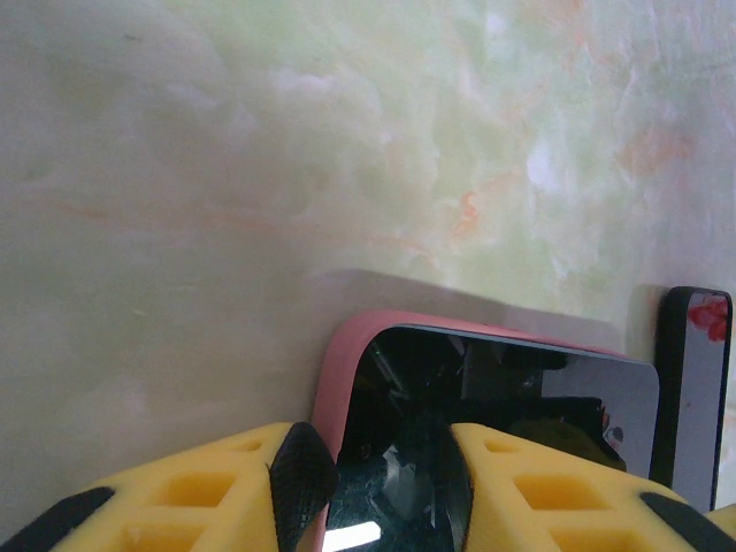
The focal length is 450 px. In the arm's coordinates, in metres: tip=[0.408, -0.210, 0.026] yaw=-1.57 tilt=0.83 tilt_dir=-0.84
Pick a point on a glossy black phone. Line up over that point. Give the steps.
Glossy black phone: pixel (506, 397)
Going straight down, the gripper lands at: (370, 415)
Gap right in the image ≈ 0.044 m
Gap up in the image ≈ -0.002 m
Image right, in the arm's axes = (cos(yaw), sin(yaw)) = (cos(-1.57), sin(-1.57)) = (0.001, -1.000)
Image up, in the arm's axes = (-sin(yaw), cos(yaw)) = (1.000, 0.001)
Move = gap right × image right + gap up × image up = 0.044 × (0.001, -1.000) + (-0.002) × (1.000, 0.001) = (-0.002, -0.044) m
New position = tip + move = (0.408, -0.210) + (-0.002, -0.044) = (0.406, -0.254) m
Distance to move = √((-0.002)² + (-0.044)²) = 0.044 m
Lined up already (within 0.02 m)? 0.044 ≥ 0.02, so no
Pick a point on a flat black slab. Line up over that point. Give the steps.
Flat black slab: pixel (692, 403)
Going straight down, the gripper lands at: (370, 415)
Gap right in the image ≈ 0.205 m
Gap up in the image ≈ -0.031 m (as if seen from straight overhead; perspective puts the point's pixel above the landing spot)
Image right, in the arm's axes = (cos(yaw), sin(yaw)) = (cos(-1.57), sin(-1.57)) = (0.001, -1.000)
Image up, in the arm's axes = (-sin(yaw), cos(yaw)) = (1.000, 0.001)
Move = gap right × image right + gap up × image up = 0.205 × (0.001, -1.000) + (-0.031) × (1.000, 0.001) = (-0.031, -0.205) m
New position = tip + move = (0.408, -0.210) + (-0.031, -0.205) = (0.377, -0.415) m
Distance to move = √((-0.031)² + (-0.205)²) = 0.207 m
Lined up already (within 0.02 m)? 0.207 ≥ 0.02, so no
